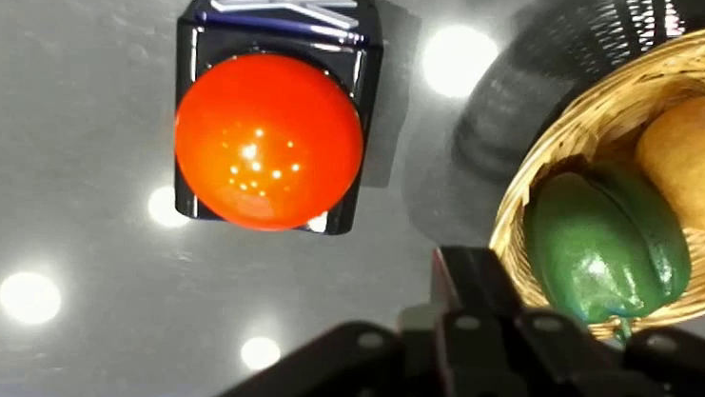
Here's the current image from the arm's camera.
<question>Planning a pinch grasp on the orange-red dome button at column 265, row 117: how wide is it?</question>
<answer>3.4 inches.</answer>
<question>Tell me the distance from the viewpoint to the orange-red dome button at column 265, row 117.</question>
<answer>12.0 inches.</answer>
